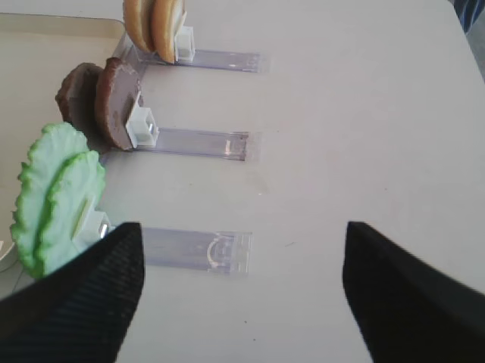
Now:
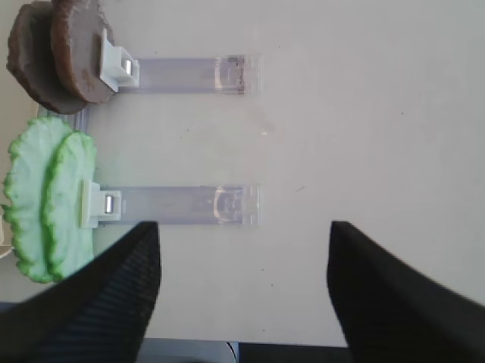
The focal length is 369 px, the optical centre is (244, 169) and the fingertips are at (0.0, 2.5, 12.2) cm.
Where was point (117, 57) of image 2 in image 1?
[143, 115]
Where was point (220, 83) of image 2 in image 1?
[228, 150]
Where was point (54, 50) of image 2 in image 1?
[97, 89]
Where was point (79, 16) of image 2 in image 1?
[123, 74]
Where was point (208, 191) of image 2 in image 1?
[201, 237]
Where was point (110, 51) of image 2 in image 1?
[138, 110]
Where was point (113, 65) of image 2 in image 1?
[138, 120]
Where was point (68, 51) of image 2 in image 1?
[109, 91]
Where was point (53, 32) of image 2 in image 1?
[101, 77]
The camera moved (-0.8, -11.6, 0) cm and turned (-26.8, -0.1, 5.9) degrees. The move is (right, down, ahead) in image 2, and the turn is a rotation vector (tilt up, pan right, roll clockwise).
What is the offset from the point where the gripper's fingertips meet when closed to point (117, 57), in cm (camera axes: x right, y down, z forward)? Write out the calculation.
In image 1: (143, 115)
Lens distortion: small
Corrected for the turn = (143, 115) rotated by (26.8, 0.1, -5.9) degrees = (107, -76)
Parallax in y = -76 − 57 = -133 px
Pixels from centre = -76 − 169 = -245 px
Depth = (focal length × move down − pixels from centre × move ahead) / parallax = (369 × (-11.6) − (-245) × 0) / (-133) = (-4280.4 − 0) / (-133) = -4280.4 / (-133) = 32.2 cm
Right of the camera = (x − centre x) × depth / focal length = (117 − 244) × 32.2 / 369 = -11.1 cm
Down from the camera = (y − centre y) × depth / focal length = (57 − 169) × 32.2 / 369 = -9.8 cm
Offset = (right, down, depth) − fingertips = (-11.1, -9.8, 32.2) − (0.0, 2.5, 12.2) = (-11.1, -12.3, 20.0) cm
Would the fingertips close on that exact spot? no
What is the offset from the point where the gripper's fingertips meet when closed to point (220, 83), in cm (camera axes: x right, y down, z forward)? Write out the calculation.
In image 1: (228, 150)
Lens distortion: small
Corrected for the turn = (228, 150) rotated by (26.8, 0.1, -5.9) degrees = (214, -39)
Parallax in y = -39 − 83 = -122 px
Pixels from centre = -39 − 169 = -208 px
Depth = (focal length × move down − pixels from centre × move ahead) / parallax = (369 × (-11.6) − (-208) × 0) / (-122) = (-4280.4 − 0) / (-122) = -4280.4 / (-122) = 35.1 cm
Right of the camera = (x − centre x) × depth / focal length = (220 − 244) × 35.1 / 369 = -2.3 cm
Down from the camera = (y − centre y) × depth / focal length = (83 − 169) × 35.1 / 369 = -8.2 cm
Offset = (right, down, depth) − fingertips = (-2.3, -8.2, 35.1) − (0.0, 2.5, 12.2) = (-2.3, -10.7, 22.9) cm
Would the fingertips close on that exact spot? no
